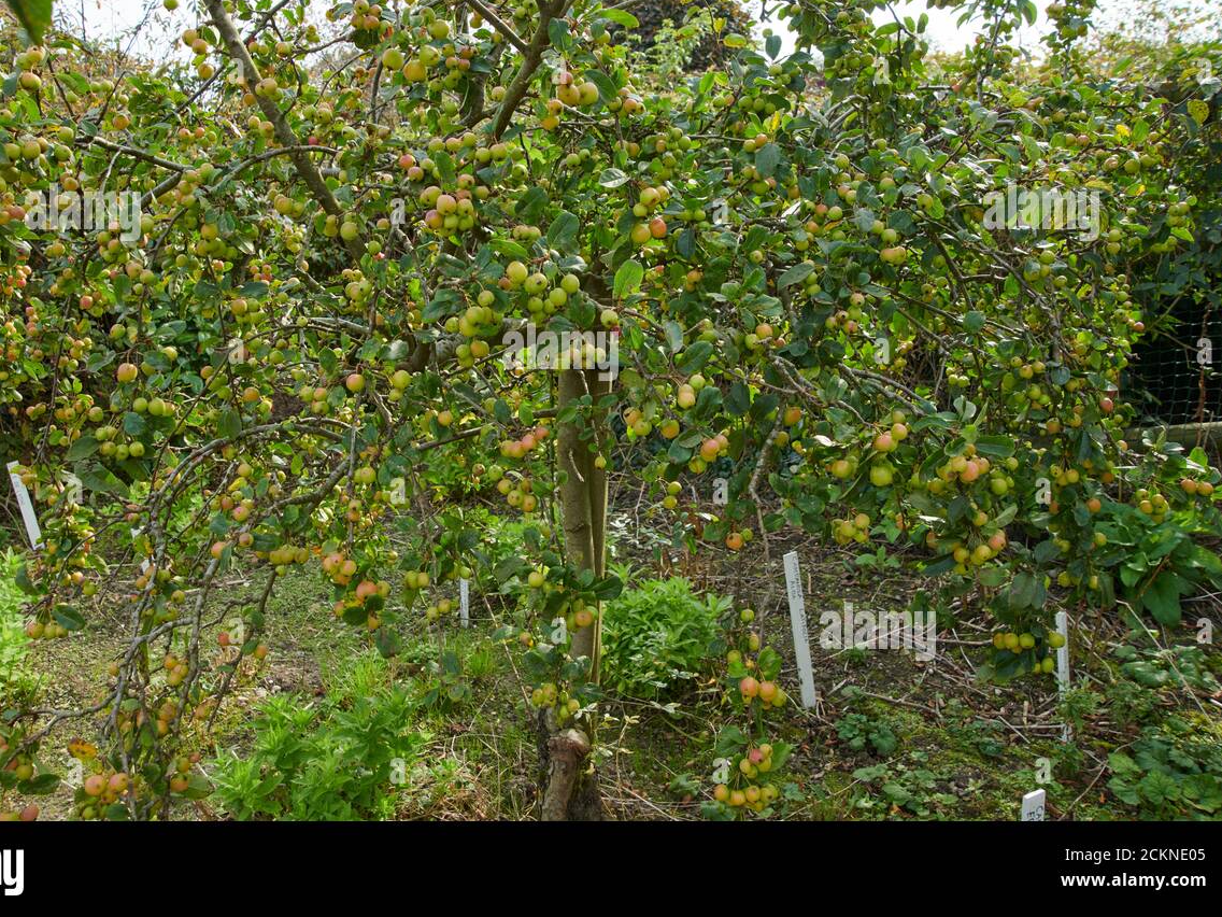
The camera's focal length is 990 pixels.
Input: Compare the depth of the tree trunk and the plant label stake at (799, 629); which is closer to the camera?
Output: the tree trunk
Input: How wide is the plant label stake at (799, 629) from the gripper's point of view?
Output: approximately 0.03 m
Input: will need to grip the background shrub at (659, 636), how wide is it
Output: approximately 0.29 m
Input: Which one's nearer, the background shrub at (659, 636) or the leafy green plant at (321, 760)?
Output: the leafy green plant
